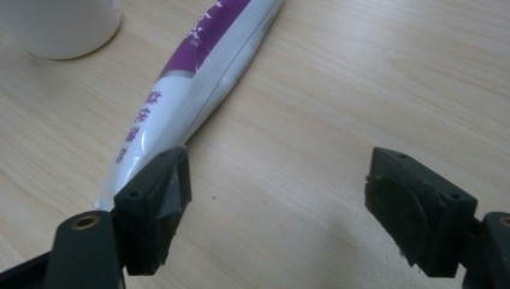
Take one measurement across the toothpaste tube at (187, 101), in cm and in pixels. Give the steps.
True size ≈ 3.0 cm
Opposite edges: (157, 80), (207, 116)
Apparent size = √((207 - 157)² + (116 - 80)²) = 62 px
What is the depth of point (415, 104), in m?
0.155
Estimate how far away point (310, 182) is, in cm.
13.5
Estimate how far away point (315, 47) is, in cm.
17.8
